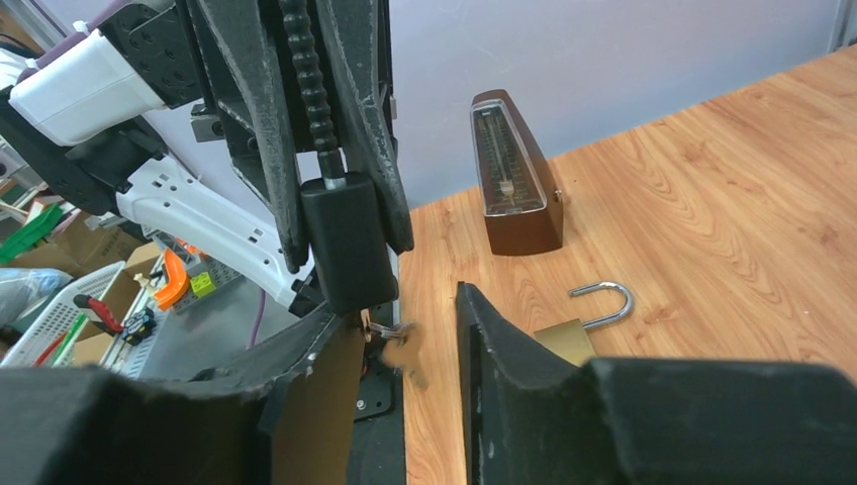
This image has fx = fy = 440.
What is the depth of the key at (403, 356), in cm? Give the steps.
Real size ≈ 4.4 cm
Edges: (382, 358), (417, 356)
Size in pixels = sqrt((417 - 382)^2 + (358 - 356)^2) = 35 px
Distance = focal length * real size / size in pixels = 440 * 4.4 / 35 = 55.3 cm
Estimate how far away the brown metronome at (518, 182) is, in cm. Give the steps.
Real size ≈ 20.2 cm
Edges: (506, 92), (529, 254)
Size in pixels = sqrt((529 - 506)^2 + (254 - 92)^2) = 164 px
Distance = focal length * real size / size in pixels = 440 * 20.2 / 164 = 54.2 cm
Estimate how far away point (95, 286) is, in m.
1.075
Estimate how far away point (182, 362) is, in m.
0.681
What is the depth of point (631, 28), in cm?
61.5
